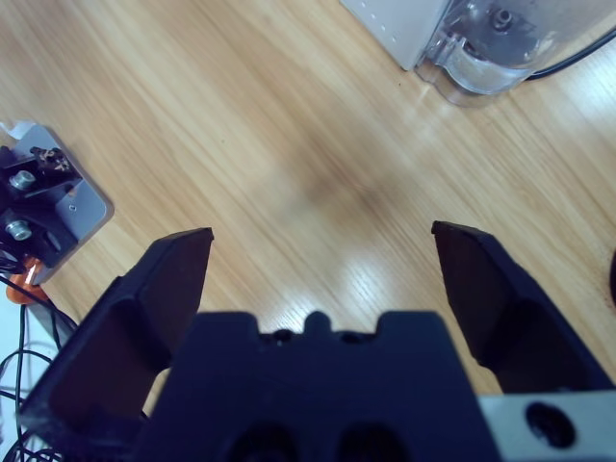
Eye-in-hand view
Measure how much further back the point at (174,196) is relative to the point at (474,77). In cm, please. 5 centimeters
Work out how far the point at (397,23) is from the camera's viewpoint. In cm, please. 20 centimeters
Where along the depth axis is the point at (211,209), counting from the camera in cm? 26 centimeters
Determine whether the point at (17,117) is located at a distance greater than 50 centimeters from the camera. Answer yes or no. No
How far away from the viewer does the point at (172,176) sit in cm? 26 centimeters
